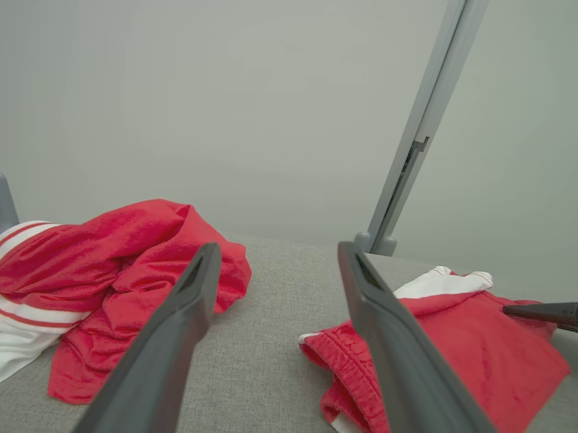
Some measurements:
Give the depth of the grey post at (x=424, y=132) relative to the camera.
65.9 centimetres.
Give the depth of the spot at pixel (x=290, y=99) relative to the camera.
62.8 centimetres.
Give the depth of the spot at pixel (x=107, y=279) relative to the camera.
22.6 centimetres.
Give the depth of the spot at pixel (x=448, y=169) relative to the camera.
69.4 centimetres.
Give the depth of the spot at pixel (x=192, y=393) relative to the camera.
20.3 centimetres.
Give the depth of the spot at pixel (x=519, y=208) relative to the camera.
73.7 centimetres.
